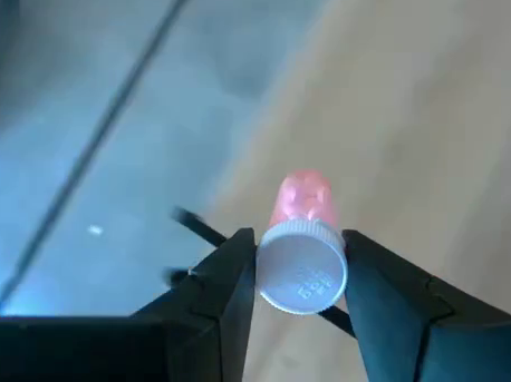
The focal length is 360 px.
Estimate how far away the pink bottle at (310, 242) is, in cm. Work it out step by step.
Actual size ~ 2.1 cm
Edges: (260, 242), (343, 242)
Apparent size = 343 - 260 = 83 px
Distance = focal length * actual size / apparent size = 360 * 2.1 / 83 = 9.1 cm
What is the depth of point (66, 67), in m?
1.90
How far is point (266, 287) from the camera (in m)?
0.10
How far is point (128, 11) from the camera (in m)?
1.87
